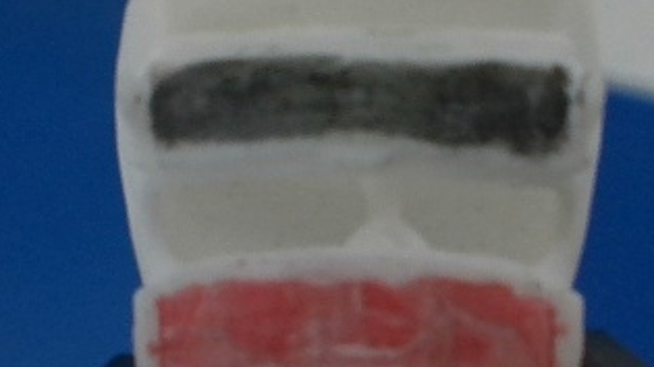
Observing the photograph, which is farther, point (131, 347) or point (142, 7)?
point (131, 347)

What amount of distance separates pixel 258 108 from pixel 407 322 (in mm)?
29

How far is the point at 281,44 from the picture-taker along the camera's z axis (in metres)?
0.106

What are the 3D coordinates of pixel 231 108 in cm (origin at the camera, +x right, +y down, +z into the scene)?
(-1.1, -0.9, 10.7)

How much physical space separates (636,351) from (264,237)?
106mm

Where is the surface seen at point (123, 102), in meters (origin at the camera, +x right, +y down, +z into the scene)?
(-0.025, -0.010, 0.113)

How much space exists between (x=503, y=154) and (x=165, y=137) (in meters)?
0.039

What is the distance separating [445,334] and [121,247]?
9.1cm

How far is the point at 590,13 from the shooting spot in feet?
0.575

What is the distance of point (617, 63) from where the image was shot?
0.178 metres

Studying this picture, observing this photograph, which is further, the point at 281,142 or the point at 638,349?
the point at 638,349

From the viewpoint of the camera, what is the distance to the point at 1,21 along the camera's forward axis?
0.167 m

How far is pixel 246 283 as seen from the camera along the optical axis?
104 mm

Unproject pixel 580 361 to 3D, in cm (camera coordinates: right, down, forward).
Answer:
(2.8, 2.0, 10.5)

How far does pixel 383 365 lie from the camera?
10.2 centimetres

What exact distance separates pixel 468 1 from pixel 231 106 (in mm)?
29

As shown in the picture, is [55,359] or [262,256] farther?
[55,359]

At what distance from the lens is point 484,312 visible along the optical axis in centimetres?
10.4

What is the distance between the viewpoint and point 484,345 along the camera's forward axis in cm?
10.4

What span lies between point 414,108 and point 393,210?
0.039 ft

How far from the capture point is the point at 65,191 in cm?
17.4
